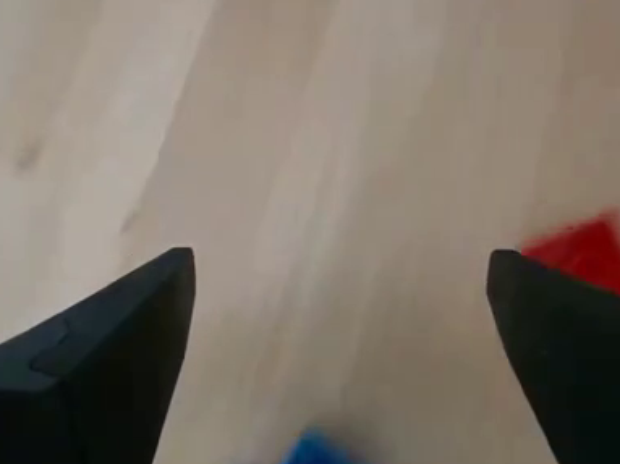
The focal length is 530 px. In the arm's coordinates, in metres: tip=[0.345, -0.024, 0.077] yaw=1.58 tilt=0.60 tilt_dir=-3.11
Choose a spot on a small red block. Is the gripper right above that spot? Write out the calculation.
Small red block: at (585, 251)
Spot straight below the gripper: (324, 300)
Offset right in the image ≈ 0.084 m
Offset up in the image ≈ 0.015 m
Image right, in the arm's axes = (cos(yaw), sin(yaw)) = (cos(1.58), sin(1.58)) = (-0.009, 1.000)
Image up, in the arm's axes = (-sin(yaw), cos(yaw)) = (-1.000, -0.009)
Move = offset right × image right + offset up × image up = 0.084 × (-0.009, 1.000) + 0.015 × (-1.000, -0.009) = (-0.016, 0.084) m
New position = tip + move = (0.345, -0.024) + (-0.016, 0.084) = (0.329, 0.060) m
Length of the move = √((-0.016)² + 0.084²) = 0.086 m
Lined up (within 0.02 m)? 0.086 ≥ 0.02, so no
